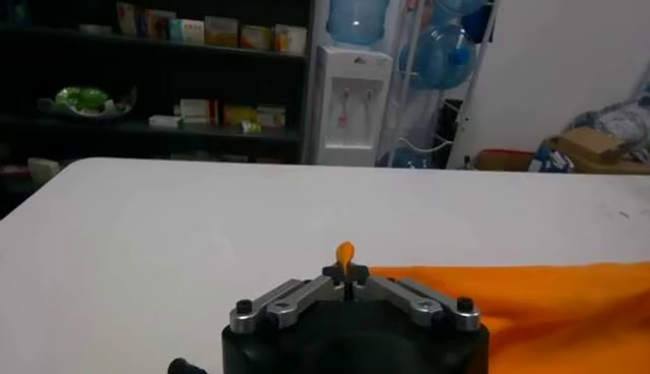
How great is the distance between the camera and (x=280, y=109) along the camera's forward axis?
1.74 meters

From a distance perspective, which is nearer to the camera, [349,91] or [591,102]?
[349,91]

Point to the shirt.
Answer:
(538, 299)

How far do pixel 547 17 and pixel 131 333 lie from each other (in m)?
2.32

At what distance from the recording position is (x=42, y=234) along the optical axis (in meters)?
0.35

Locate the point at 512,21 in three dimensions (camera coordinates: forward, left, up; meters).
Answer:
(1.800, -1.004, 0.915)

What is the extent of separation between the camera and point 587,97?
209.8cm

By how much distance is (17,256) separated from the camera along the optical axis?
0.32 m

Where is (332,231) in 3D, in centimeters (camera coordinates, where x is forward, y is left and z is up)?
(41.1, -0.6, -5.0)

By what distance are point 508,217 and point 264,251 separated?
0.36 m

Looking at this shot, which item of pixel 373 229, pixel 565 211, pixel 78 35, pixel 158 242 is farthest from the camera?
pixel 78 35

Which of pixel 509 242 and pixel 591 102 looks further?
pixel 591 102

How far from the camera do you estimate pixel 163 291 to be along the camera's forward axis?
302 mm

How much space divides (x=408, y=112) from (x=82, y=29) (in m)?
1.66

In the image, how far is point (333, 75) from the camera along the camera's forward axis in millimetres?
1441

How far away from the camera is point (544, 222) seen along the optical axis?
0.49m

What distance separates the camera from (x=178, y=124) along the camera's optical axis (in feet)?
5.19

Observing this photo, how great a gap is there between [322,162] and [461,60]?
29.70 inches
